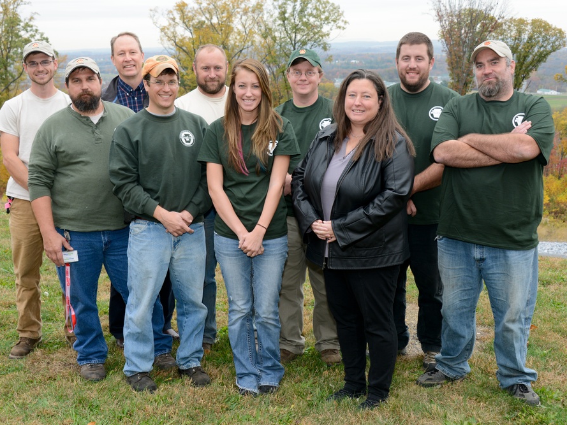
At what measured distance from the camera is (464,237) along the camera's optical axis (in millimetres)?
3865

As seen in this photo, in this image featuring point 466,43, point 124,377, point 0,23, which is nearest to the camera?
point 124,377

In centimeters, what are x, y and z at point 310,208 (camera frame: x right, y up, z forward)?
(19, 3, 380)

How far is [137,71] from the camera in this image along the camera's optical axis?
523cm

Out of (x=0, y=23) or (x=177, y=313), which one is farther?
(x=0, y=23)

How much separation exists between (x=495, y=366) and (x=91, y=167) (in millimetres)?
3745

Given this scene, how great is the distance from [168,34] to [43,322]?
1411 inches

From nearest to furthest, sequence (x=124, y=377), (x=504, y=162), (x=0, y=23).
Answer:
(x=504, y=162)
(x=124, y=377)
(x=0, y=23)

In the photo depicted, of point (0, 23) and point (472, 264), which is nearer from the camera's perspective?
point (472, 264)

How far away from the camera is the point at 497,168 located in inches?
146

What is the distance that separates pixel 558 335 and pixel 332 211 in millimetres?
3280

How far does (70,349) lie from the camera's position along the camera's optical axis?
16.2ft

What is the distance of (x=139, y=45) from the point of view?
17.9 feet

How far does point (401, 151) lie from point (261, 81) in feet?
3.73

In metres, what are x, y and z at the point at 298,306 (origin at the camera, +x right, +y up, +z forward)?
(0.13, -0.87, 4.86)

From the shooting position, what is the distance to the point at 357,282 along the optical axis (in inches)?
145

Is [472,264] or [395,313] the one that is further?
[395,313]

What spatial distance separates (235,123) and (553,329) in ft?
13.5

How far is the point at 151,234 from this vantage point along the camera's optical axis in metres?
3.95

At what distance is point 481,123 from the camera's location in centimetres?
382

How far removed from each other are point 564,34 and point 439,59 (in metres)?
13.1

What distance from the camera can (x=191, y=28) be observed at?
38.8 m

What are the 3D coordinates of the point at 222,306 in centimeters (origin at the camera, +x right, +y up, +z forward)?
(-77, -118, 659)
